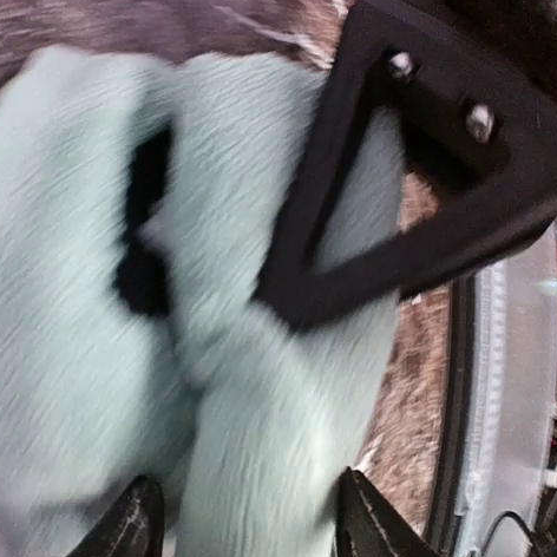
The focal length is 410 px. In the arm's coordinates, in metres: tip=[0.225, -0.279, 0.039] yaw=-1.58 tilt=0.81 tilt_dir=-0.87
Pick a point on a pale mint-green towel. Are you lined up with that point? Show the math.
Pale mint-green towel: pixel (45, 394)
Spot straight below the gripper: (248, 493)
Error right in the image ~ -0.046 m
Error up in the image ~ 0.031 m
Image right, in the arm's axes = (cos(yaw), sin(yaw)) = (cos(-1.58), sin(-1.58)) = (-0.009, -1.000)
Image up, in the arm's axes = (-sin(yaw), cos(yaw)) = (1.000, -0.009)
Move = error right * image right + error up * image up = -0.046 * (-0.009, -1.000) + 0.031 * (1.000, -0.009) = (0.031, 0.046) m
New position = tip + move = (0.225, -0.279) + (0.031, 0.046) = (0.256, -0.233) m
Length of the move = sqrt(0.031**2 + 0.046**2) = 0.055 m
Lined up (within 0.02 m)? 0.055 >= 0.02, so no
